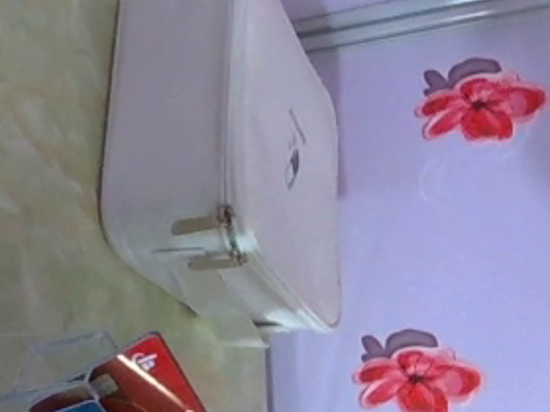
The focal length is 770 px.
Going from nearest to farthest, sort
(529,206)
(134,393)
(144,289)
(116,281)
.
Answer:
(134,393), (116,281), (144,289), (529,206)

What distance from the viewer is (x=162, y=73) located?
1.609 ft

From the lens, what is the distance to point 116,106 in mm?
492

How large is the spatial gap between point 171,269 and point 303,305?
4.46 inches

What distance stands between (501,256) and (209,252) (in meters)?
0.399

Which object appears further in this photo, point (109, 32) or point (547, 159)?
point (547, 159)

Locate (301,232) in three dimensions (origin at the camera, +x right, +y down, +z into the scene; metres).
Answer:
(0.018, 0.020, 0.587)

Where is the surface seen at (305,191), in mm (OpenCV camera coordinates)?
(22, -11, 606)

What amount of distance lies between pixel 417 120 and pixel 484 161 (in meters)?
0.078

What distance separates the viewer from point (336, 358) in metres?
0.799

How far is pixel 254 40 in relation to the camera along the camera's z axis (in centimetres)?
50.9

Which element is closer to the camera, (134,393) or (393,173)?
(134,393)

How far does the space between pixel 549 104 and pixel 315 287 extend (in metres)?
0.332

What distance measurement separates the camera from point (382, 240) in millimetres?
806

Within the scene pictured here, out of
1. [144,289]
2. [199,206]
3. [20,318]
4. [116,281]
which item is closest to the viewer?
[20,318]

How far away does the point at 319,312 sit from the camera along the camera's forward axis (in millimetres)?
593

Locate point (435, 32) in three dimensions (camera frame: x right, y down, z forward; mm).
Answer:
(160, -177, 824)

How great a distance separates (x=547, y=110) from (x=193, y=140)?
1.460ft

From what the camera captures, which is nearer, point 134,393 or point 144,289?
point 134,393

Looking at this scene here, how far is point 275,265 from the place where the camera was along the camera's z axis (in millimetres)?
500

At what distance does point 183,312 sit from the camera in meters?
0.583

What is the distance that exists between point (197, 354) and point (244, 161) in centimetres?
20.5

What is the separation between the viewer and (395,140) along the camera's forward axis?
32.25 inches
